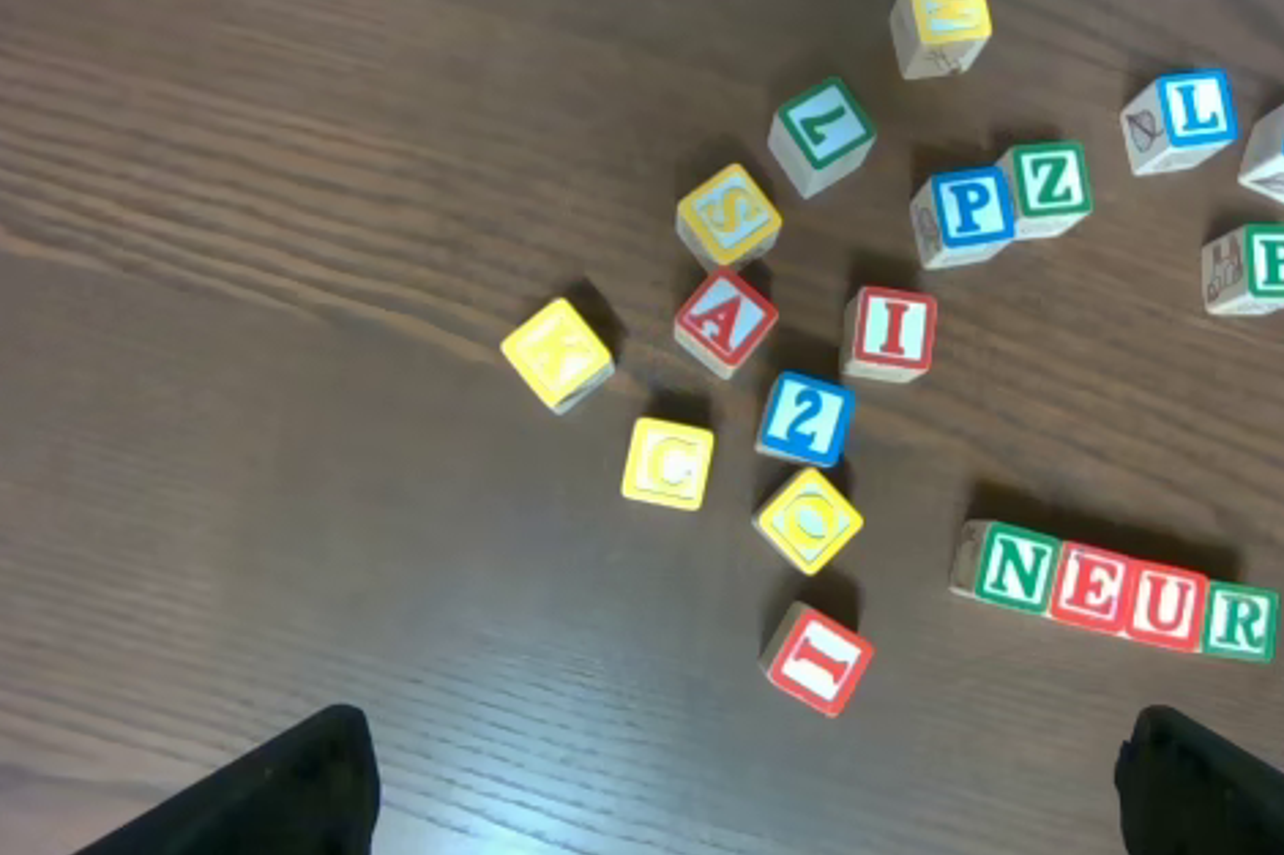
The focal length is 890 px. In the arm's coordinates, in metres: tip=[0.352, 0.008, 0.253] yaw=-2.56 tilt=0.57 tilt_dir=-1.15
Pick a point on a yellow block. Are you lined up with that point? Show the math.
Yellow block: pixel (670, 446)
Where the gripper would land: (669, 600)
Gap right in the picture ≈ -0.001 m
Gap up in the picture ≈ 0.058 m
Picture right, in the arm's axes = (cos(yaw), sin(yaw)) = (cos(-2.56), sin(-2.56)) = (-0.836, -0.549)
Picture up, in the arm's axes = (-sin(yaw), cos(yaw)) = (0.549, -0.836)
Move = gap right × picture right + gap up × picture up = -0.001 × (-0.836, -0.549) + 0.058 × (0.549, -0.836) = (0.033, -0.048) m
Goal = tip + move = (0.352, 0.008) + (0.033, -0.048) = (0.385, -0.040) m
Distance to move = √(0.033² + (-0.048)²) = 0.058 m
Lined up (within 0.02 m)? 0.058 ≥ 0.02, so no
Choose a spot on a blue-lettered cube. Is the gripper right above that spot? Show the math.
Blue-lettered cube: pixel (804, 422)
Where the gripper would land: (669, 600)
Gap right in the picture ≈ 0.049 m
Gap up in the picture ≈ 0.069 m
Picture right, in the arm's axes = (cos(yaw), sin(yaw)) = (cos(-2.56), sin(-2.56)) = (-0.836, -0.549)
Picture up, in the arm's axes = (-sin(yaw), cos(yaw)) = (0.549, -0.836)
Move = gap right × picture right + gap up × picture up = 0.049 × (-0.836, -0.549) + 0.069 × (0.549, -0.836) = (-0.003, -0.085) m
Goal = tip + move = (0.352, 0.008) + (-0.003, -0.085) = (0.349, -0.077) m
Distance to move = √((-0.003)² + (-0.085)²) = 0.085 m
Lined up (within 0.02 m)? 0.085 ≥ 0.02, so no
